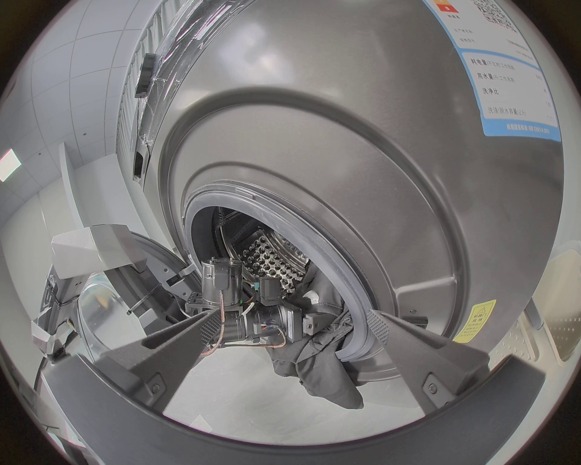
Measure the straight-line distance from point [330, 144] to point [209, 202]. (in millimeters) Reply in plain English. As the crow flies, point [330, 144] to point [209, 202] is 129mm.
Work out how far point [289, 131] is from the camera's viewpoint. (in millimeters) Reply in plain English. Point [289, 131] appears at a camera distance of 77mm.
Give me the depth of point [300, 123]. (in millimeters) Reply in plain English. Measured from the camera, point [300, 123] is 71mm away.
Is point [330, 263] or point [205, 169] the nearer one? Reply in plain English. From the camera's viewpoint, the closer of point [330, 263] and point [205, 169] is point [330, 263].
